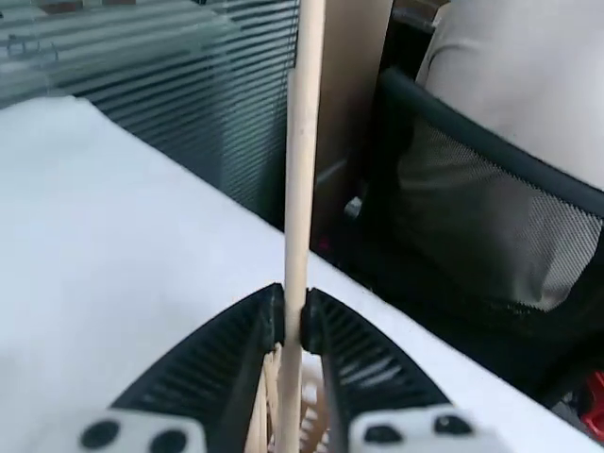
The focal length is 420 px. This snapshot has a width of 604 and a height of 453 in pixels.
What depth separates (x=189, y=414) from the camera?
8.2cm

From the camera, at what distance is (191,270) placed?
1.527 ft

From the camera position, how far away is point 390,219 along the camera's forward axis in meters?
0.720

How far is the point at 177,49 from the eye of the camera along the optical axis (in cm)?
86.0

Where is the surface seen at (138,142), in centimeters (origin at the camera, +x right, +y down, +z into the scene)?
(-24.6, -11.9, 60.5)

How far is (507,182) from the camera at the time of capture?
55.5 cm

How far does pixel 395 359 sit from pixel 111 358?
0.356 metres

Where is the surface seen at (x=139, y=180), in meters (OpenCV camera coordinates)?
(-0.222, -0.060, 0.551)

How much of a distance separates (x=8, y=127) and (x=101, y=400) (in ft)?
1.383

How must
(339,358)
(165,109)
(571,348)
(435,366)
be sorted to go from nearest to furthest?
1. (339,358)
2. (435,366)
3. (571,348)
4. (165,109)

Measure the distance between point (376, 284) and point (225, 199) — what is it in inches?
12.33

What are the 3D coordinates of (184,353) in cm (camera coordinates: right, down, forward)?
(-3.0, 3.0, 10.0)

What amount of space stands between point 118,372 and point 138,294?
83 millimetres

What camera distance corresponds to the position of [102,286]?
43.1cm

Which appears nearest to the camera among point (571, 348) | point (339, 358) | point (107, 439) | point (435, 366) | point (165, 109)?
point (107, 439)

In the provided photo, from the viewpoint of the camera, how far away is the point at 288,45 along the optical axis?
113.3cm

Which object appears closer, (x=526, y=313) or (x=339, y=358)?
(x=339, y=358)

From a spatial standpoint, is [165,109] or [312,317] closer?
[312,317]

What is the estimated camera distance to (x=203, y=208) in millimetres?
538

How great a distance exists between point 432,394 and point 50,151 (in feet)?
1.990

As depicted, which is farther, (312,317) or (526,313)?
(526,313)

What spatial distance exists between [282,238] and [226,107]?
63.6 centimetres

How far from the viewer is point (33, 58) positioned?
640 mm
